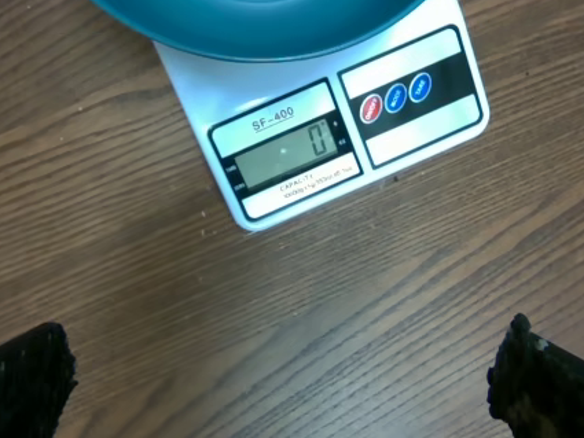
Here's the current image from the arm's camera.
### If the gripper were to line up with the red button at column 370, row 107, would it shift left or right?
[A] right
[B] left
A

### Compute the distance from the fingertips to the grey display at column 304, row 147.
[A] 11.6 inches
[B] 5.9 inches
[C] 3.0 inches
B

### Please report the distance between the lens and the red button at column 370, row 107.
[A] 4.9 inches
[B] 9.2 inches
B

